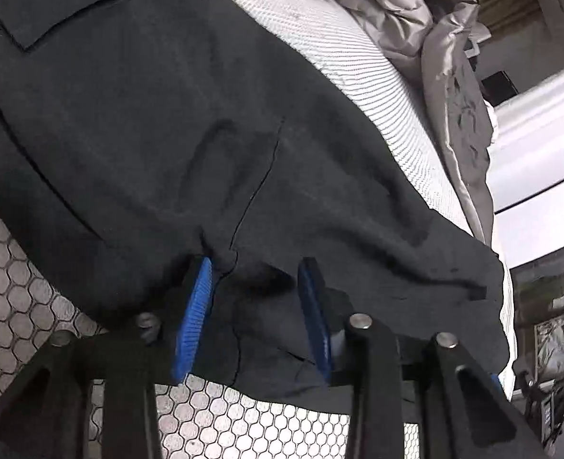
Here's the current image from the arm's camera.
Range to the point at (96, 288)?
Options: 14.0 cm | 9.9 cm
9.9 cm
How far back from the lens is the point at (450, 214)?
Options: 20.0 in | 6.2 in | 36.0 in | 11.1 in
20.0 in
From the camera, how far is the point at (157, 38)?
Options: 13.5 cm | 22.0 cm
13.5 cm
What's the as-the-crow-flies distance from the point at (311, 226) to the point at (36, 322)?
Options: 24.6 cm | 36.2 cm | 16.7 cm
16.7 cm
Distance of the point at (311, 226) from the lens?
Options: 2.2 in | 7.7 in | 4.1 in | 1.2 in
7.7 in
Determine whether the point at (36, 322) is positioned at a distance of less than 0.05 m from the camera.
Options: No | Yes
No
